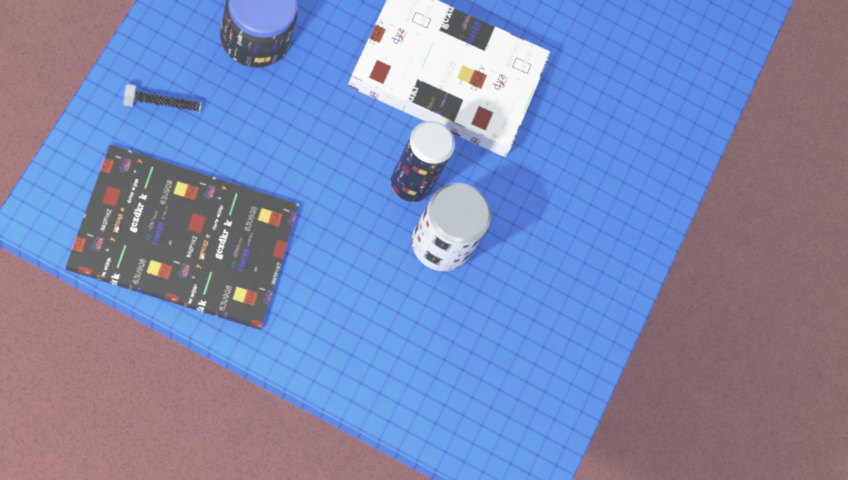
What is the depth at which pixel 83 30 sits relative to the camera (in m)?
2.881

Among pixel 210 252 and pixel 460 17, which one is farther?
pixel 460 17

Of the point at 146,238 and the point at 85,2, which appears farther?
the point at 85,2

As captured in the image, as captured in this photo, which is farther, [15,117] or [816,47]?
[816,47]

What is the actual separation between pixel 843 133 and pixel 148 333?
1.262 meters

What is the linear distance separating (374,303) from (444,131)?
0.224 meters

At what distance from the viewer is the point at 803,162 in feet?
10.053

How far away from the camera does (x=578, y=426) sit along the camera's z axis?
2.102 meters

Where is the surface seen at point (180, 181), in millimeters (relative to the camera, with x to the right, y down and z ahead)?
(-288, -69, 2092)

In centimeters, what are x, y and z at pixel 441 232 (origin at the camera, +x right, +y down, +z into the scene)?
(2.0, -0.9, 203.4)

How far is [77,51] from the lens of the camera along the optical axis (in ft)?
9.404

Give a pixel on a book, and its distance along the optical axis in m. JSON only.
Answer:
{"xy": [450, 71], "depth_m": 2.196}

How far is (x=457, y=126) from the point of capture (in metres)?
2.179

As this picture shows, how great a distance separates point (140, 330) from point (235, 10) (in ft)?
2.583

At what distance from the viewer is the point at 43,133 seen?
2.807 meters

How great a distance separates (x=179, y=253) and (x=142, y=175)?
106 mm

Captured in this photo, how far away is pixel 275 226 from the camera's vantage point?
209.6cm

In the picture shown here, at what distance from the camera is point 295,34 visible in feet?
7.232
